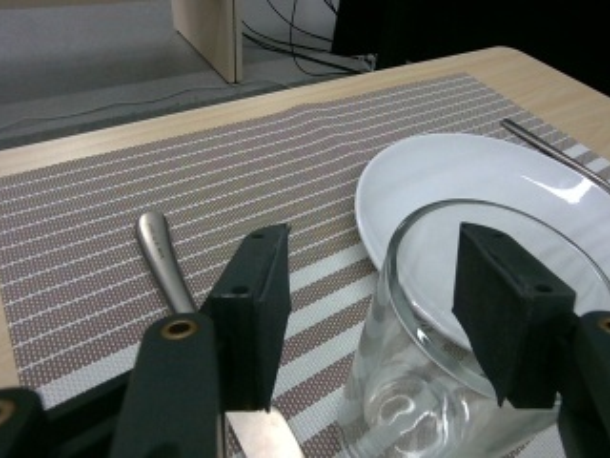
distance camera the striped mat @ column 82, row 191
Around 0.269 m.
Quick one: depth of the white plate @ column 511, row 191?
Around 0.298 m.
depth of pixel column 304, row 111
Around 0.357 m.
Which one is less deep in the scene, the knife @ column 168, row 262 or pixel column 231, row 208?
The knife @ column 168, row 262.
Tell me how far into the scene pixel column 216, row 239 sits, measured from the camera.
Around 0.250 m.
